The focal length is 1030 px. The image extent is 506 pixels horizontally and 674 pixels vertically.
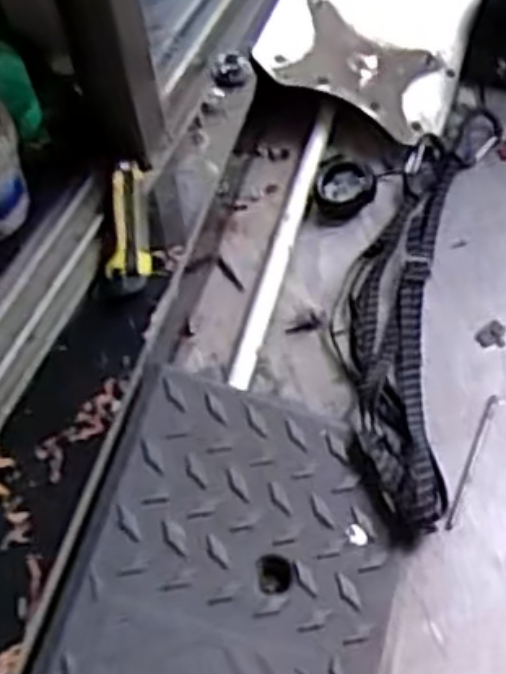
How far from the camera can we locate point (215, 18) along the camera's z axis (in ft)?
3.75

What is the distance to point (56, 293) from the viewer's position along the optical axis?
3.158 feet

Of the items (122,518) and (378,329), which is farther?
(378,329)

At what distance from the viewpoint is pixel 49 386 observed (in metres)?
0.92

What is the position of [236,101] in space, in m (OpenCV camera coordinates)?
(-0.018, -0.255, 1.101)

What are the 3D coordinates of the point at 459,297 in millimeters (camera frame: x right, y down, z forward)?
(209, -40, 1027)

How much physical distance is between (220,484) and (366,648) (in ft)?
0.58

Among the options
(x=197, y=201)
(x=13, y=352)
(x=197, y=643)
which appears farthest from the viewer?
(x=197, y=201)

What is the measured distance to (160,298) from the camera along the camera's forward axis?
95.9cm

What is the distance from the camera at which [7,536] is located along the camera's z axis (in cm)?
85.6

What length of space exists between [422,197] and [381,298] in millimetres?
138

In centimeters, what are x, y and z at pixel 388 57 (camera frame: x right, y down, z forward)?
(15.5, -32.3, 115.8)

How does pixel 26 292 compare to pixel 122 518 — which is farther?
pixel 26 292

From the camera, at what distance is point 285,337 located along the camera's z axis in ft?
3.35

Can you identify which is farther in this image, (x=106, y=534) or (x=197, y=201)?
(x=197, y=201)

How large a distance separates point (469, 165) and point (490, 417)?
306mm

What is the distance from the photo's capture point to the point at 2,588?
32.69 inches

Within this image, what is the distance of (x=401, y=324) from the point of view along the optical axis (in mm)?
1008

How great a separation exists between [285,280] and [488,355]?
0.22 m

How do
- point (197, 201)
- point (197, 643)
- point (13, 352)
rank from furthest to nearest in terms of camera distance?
point (197, 201) > point (13, 352) > point (197, 643)

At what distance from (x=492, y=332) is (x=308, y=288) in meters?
0.19

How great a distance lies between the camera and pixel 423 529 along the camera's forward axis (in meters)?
0.90

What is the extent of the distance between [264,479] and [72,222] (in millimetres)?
315
